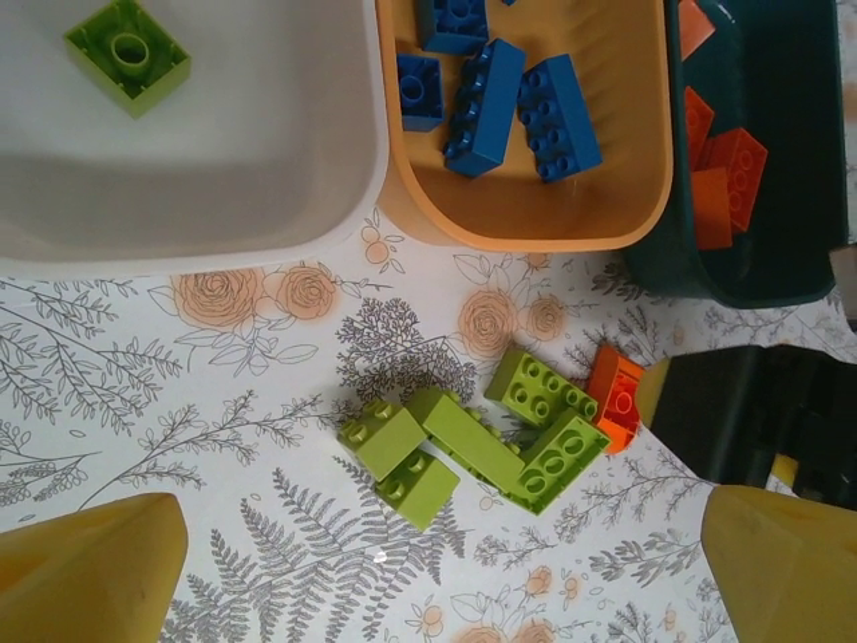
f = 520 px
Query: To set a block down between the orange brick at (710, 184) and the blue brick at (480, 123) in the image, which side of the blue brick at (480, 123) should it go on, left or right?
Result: right
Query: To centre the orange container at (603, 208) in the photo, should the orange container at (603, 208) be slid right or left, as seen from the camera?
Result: left
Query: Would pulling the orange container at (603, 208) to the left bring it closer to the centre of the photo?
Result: yes
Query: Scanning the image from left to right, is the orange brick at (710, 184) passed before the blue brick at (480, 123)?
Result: no
